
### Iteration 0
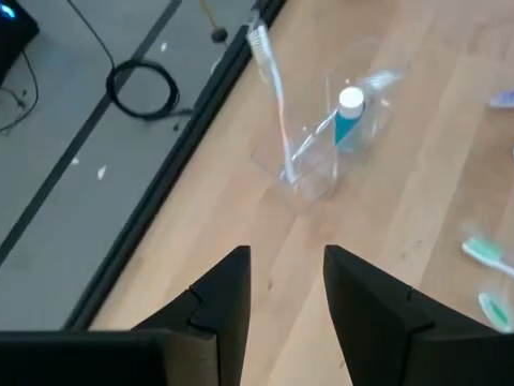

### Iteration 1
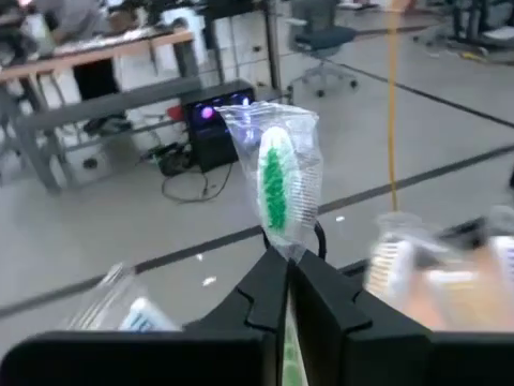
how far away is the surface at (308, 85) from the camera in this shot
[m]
3.575
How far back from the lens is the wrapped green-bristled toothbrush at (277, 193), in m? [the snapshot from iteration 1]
0.102
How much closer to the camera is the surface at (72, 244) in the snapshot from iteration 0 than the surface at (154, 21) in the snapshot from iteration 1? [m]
0.965
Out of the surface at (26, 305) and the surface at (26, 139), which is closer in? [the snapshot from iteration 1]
surface at (26, 305)
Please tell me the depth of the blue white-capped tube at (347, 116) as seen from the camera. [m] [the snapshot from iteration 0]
0.328
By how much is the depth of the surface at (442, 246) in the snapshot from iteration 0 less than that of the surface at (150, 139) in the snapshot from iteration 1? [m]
2.473
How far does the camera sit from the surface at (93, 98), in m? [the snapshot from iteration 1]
2.346
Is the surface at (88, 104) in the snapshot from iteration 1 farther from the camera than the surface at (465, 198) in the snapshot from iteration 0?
yes
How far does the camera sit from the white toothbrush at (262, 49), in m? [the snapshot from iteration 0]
0.307
